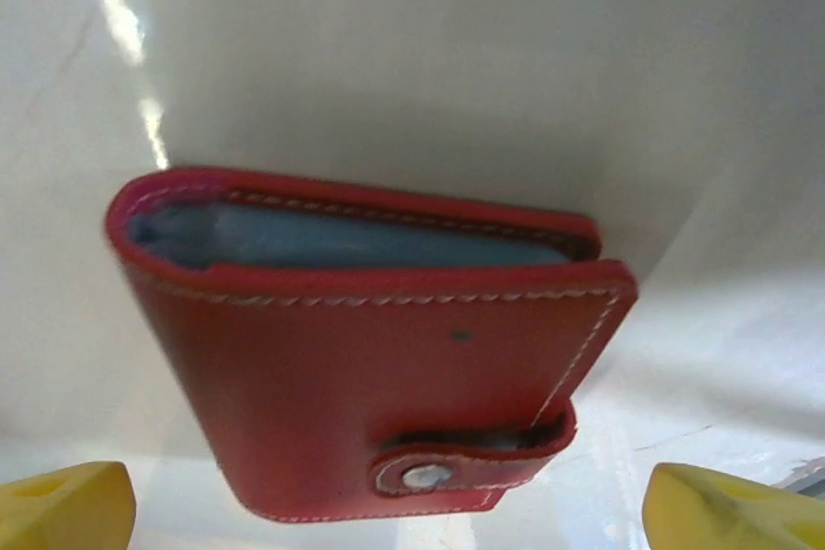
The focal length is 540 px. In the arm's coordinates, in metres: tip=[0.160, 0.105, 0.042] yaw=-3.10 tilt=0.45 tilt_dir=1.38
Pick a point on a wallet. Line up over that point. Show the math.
Wallet: pixel (380, 351)
Where the gripper would land: (396, 437)
Gap right in the picture ~ -0.003 m
Gap up in the picture ~ 0.027 m
Picture right, in the arm's axes = (cos(yaw), sin(yaw)) = (cos(-3.10), sin(-3.10)) = (-0.999, -0.042)
Picture up, in the arm's axes = (-sin(yaw), cos(yaw)) = (0.042, -0.999)
Move = gap right * picture right + gap up * picture up = -0.003 * (-0.999, -0.042) + 0.027 * (0.042, -0.999) = (0.004, -0.027) m
Goal = tip + move = (0.160, 0.105) + (0.004, -0.027) = (0.164, 0.078) m
Length of the move = sqrt(0.004**2 + (-0.027)**2) = 0.027 m
Lined up to begin with (within 0.02 m)? 0.027 >= 0.02, so no
